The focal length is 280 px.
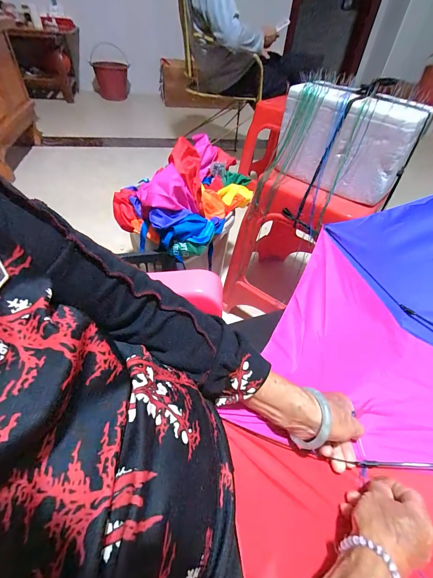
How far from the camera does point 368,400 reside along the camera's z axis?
1.330 feet

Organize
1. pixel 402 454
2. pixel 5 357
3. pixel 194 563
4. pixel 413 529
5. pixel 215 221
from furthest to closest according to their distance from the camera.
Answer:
pixel 215 221 → pixel 402 454 → pixel 413 529 → pixel 194 563 → pixel 5 357

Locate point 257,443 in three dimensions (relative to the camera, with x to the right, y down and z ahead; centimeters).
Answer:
(5.0, 18.8, 33.8)

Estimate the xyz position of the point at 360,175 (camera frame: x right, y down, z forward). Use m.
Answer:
(0.313, -0.246, 0.605)

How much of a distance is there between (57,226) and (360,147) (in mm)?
609

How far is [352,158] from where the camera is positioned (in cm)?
60.3

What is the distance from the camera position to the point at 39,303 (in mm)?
188

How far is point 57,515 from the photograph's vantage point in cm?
16.6

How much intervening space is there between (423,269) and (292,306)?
0.929 feet

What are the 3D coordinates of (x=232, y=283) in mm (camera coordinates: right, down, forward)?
(53, -17, 909)

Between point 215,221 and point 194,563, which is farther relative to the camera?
point 215,221

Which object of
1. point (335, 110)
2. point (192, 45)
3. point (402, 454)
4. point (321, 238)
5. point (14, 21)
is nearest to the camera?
point (402, 454)

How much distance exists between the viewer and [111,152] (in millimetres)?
1691

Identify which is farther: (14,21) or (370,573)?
(14,21)

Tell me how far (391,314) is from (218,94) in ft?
4.86

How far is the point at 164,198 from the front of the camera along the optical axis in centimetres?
68.2

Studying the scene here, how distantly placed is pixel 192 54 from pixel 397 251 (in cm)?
150.8

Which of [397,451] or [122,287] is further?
[397,451]

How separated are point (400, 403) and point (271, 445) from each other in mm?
211

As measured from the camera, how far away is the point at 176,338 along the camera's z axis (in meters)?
0.31

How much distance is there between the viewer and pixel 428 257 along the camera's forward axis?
51.1 centimetres

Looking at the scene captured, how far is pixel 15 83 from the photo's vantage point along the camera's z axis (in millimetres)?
1530

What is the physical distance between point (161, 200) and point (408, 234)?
1.740 ft
